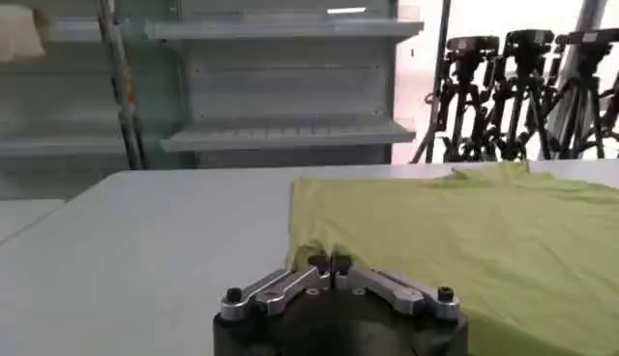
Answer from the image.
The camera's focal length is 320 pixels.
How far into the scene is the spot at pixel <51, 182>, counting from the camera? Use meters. roughly 1.43 m
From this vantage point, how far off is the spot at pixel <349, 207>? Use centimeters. roughly 45 cm
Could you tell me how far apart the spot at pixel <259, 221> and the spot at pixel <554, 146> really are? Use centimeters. roughly 158 cm
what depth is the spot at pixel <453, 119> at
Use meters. roughly 1.33 m
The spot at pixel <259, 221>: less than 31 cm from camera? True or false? false
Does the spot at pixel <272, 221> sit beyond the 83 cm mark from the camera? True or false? false
